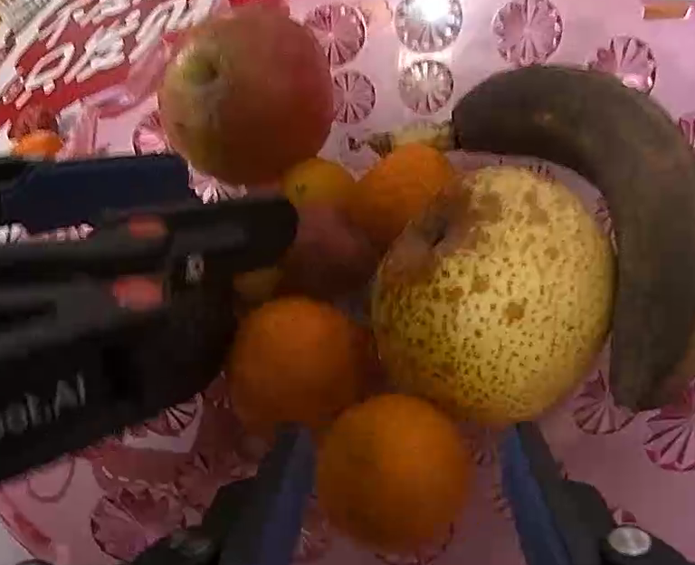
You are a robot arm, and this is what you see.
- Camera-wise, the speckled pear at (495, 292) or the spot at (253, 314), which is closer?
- The speckled pear at (495, 292)
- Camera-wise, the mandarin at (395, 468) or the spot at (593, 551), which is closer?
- The spot at (593, 551)
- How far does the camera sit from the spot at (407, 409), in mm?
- About 120mm
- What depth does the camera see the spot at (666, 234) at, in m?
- About 0.117m
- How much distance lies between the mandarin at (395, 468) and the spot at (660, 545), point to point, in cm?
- About 5.3cm
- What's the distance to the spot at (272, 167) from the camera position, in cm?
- About 19.1cm
